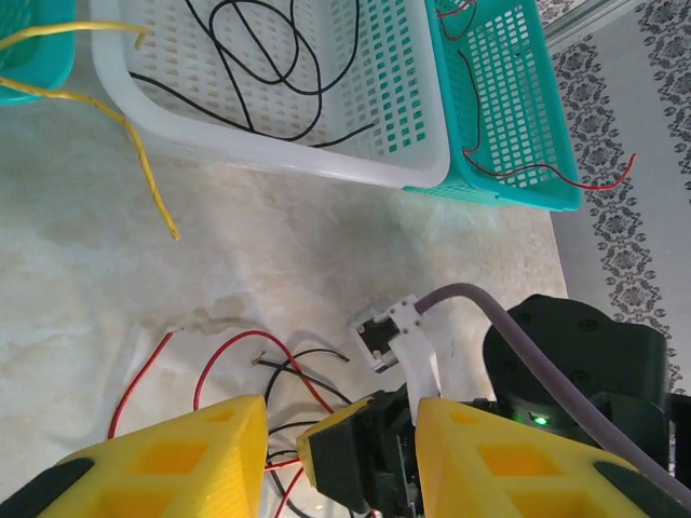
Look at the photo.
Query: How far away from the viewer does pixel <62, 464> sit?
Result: about 6.3 centimeters
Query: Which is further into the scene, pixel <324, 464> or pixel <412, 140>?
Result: pixel <412, 140>
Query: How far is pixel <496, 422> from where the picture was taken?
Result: about 7.7 centimeters
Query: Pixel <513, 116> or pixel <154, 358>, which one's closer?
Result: pixel <154, 358>
